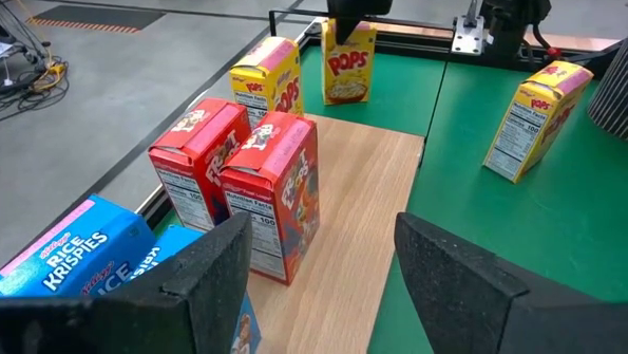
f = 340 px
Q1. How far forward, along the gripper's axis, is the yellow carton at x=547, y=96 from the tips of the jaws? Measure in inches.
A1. Roughly 9.6in.

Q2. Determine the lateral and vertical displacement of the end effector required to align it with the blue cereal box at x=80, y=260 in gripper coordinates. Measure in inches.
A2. Left by 4.7in, then down by 1.9in.

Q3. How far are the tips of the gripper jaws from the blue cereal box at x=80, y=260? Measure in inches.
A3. Roughly 5.5in.

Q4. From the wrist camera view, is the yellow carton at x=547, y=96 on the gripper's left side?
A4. Nope.

